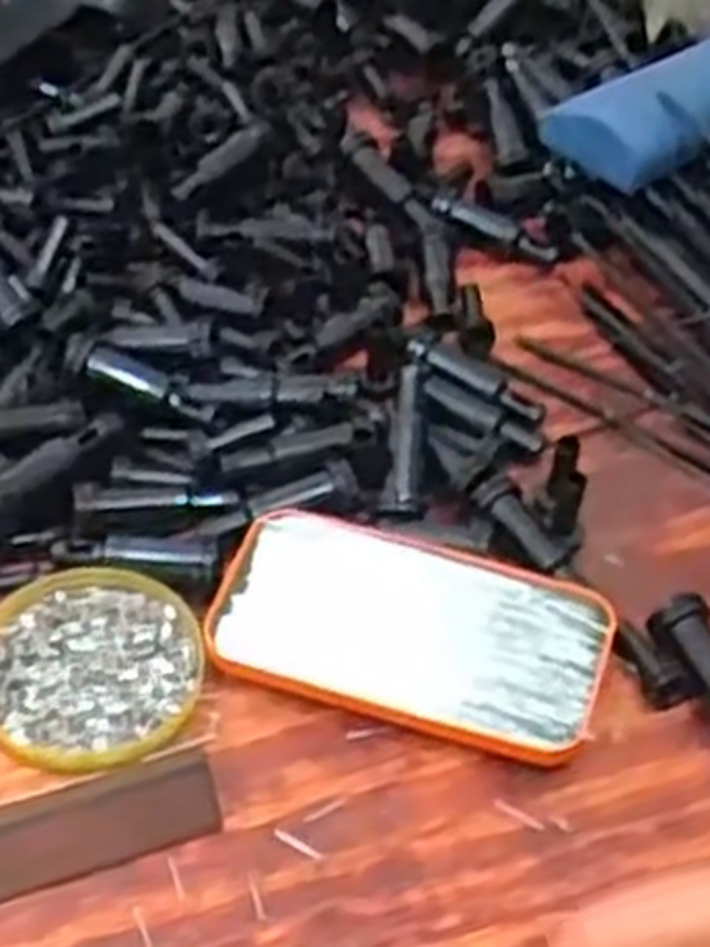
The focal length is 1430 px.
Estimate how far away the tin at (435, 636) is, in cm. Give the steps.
Opposite edges: (222, 579), (599, 688)
Real size: about 14.9 cm
Size in the image = sqrt((599 - 222)^2 + (688 - 579)^2) = 392 px
Depth = focal length * real size / size in the image = 1430 * 14.9 / 392 = 54.4 cm
